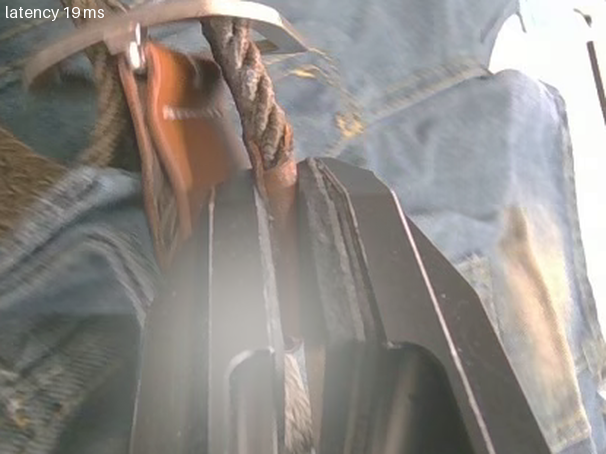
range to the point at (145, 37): 87 millimetres.
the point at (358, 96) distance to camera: 218 millimetres.
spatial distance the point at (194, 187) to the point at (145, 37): 25 millimetres.
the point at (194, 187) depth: 88 millimetres.
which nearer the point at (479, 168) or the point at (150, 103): The point at (150, 103).
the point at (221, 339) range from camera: 61 millimetres.
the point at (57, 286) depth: 93 millimetres.
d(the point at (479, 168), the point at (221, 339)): 228 millimetres.
